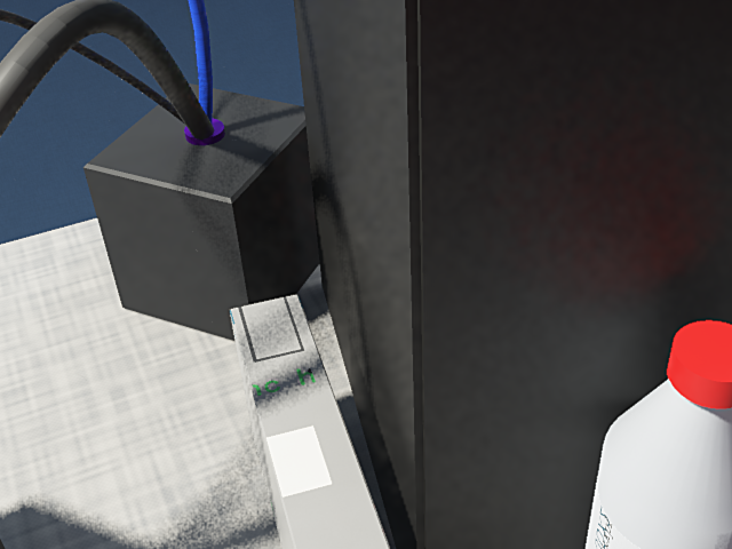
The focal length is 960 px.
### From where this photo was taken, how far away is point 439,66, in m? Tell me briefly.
Close to 0.273 metres.

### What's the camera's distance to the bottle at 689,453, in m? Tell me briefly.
Close to 0.334 metres.

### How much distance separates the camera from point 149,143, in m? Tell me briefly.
Depth: 0.597 metres.

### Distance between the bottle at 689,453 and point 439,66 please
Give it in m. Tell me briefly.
0.165 metres

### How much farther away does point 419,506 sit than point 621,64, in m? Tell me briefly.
Point 419,506 is farther by 0.119 metres.

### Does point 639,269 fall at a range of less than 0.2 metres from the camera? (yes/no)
no

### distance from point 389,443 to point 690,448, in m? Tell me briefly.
My estimate is 0.159 metres.

